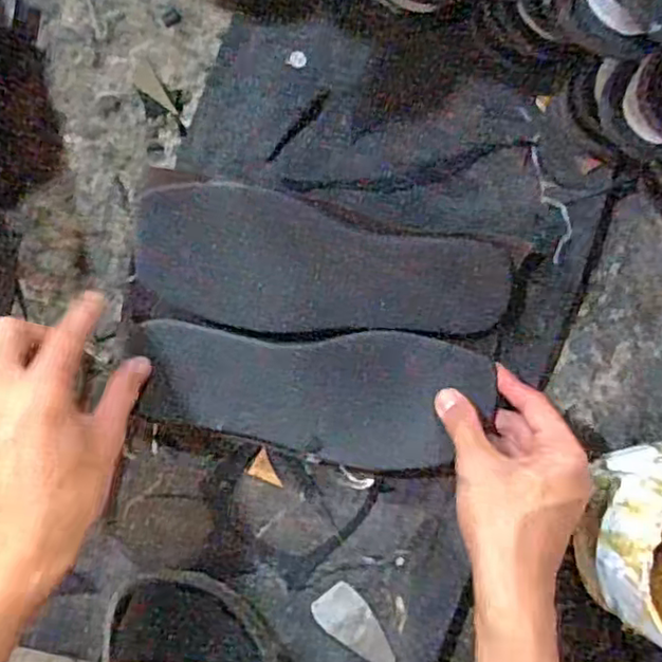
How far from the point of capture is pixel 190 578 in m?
0.45

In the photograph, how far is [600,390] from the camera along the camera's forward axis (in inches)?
19.97

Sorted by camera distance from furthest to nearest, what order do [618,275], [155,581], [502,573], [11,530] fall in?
[618,275], [155,581], [502,573], [11,530]

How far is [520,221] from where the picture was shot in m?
0.49

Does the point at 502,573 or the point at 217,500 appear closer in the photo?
the point at 502,573

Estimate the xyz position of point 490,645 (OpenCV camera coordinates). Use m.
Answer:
(0.086, 0.170, 0.371)

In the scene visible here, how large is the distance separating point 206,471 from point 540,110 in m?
0.34

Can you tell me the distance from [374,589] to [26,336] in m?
0.28

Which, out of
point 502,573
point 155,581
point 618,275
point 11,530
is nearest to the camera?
point 11,530

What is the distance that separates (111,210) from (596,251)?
0.35 meters

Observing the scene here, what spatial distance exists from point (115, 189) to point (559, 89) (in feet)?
1.02

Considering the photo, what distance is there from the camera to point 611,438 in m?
0.50

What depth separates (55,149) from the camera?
1.526 ft

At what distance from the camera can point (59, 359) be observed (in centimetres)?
37.2

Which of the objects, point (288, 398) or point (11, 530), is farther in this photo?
point (288, 398)

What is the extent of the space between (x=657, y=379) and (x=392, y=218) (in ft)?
0.76

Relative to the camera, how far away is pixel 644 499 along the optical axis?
405 millimetres

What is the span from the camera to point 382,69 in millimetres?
470

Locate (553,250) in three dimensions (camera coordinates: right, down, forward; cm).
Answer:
(16.1, -5.8, 49.6)

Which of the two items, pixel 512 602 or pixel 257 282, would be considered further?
pixel 257 282

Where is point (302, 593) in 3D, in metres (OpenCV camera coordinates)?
(-0.019, 0.179, 0.468)

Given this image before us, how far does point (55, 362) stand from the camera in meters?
0.37

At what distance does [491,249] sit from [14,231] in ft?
1.05
